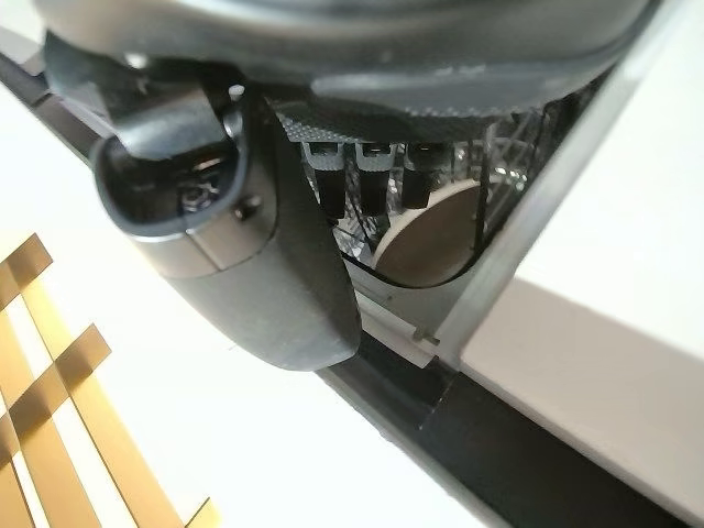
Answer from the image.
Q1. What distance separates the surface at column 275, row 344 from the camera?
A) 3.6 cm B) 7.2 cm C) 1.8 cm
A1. B

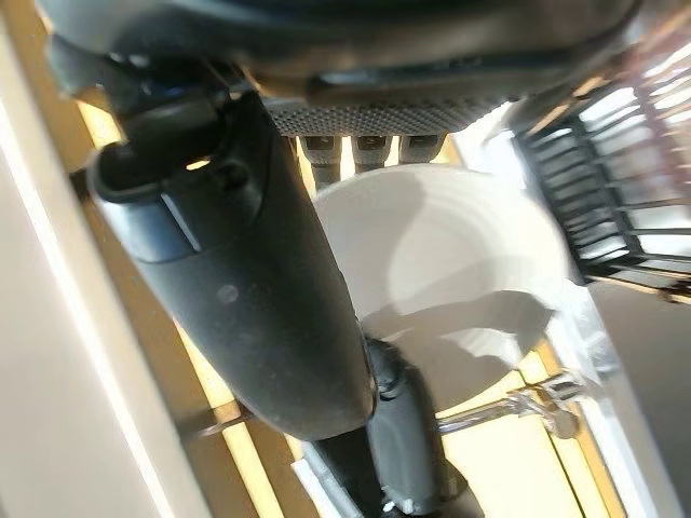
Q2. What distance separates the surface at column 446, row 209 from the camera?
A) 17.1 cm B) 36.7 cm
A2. A

